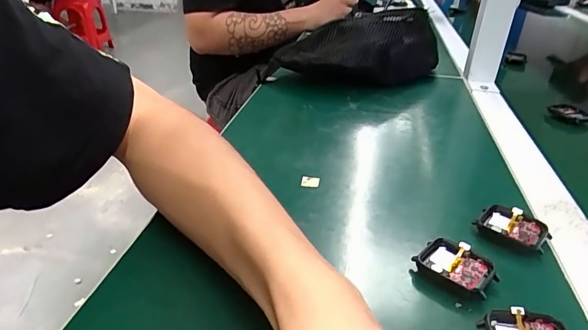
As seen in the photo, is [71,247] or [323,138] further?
[71,247]

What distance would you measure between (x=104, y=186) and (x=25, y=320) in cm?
68.2

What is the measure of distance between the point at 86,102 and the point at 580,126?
548 millimetres

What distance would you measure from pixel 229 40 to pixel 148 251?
743 mm

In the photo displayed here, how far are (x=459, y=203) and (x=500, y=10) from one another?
30.2cm

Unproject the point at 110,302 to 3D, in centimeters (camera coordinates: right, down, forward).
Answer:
(-11.3, 8.5, 25.4)

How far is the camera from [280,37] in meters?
0.932

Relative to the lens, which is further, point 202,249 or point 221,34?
point 221,34

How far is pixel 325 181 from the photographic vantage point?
1.225ft

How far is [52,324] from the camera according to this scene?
1.089 meters

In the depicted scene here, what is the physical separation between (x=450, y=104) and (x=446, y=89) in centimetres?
3.2

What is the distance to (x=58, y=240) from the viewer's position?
4.558 feet

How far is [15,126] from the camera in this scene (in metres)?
0.260

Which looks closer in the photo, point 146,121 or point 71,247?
point 146,121

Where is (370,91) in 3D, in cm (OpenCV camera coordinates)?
(10.7, -10.4, 57.9)

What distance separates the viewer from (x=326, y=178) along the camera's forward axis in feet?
1.242

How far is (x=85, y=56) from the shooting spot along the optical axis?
30.3 cm

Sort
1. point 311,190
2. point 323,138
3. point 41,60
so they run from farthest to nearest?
point 323,138 → point 311,190 → point 41,60

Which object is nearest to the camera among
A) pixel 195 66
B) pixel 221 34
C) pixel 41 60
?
pixel 41 60

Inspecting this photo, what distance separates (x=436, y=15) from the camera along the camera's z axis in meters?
1.070

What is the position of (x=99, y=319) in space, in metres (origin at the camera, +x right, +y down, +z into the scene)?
(-0.114, 0.091, 0.241)

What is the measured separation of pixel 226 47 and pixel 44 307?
874 millimetres

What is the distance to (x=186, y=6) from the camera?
93.1cm
